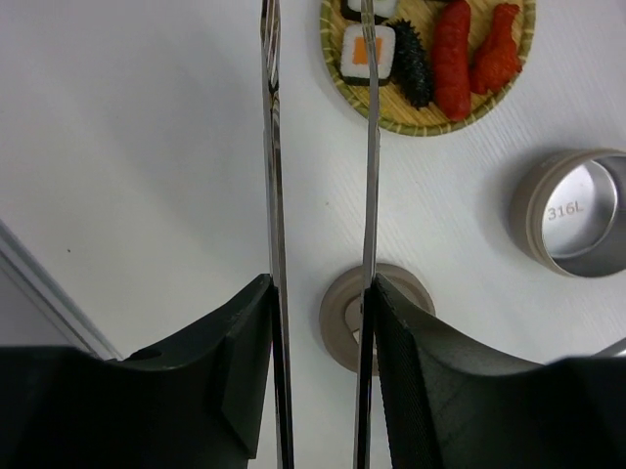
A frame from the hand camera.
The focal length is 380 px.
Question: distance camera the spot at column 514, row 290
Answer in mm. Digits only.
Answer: 392

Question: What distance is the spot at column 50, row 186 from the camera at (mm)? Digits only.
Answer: 355

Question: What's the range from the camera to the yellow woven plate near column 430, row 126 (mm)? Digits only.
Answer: 333

